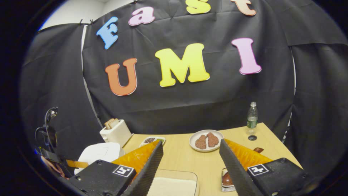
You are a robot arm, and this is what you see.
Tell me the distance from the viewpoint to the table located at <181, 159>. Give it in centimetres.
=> Approximately 51.2 centimeters.
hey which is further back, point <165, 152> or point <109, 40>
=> Probably point <109, 40>.
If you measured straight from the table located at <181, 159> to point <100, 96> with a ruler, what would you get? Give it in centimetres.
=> That's roughly 86.9 centimeters.
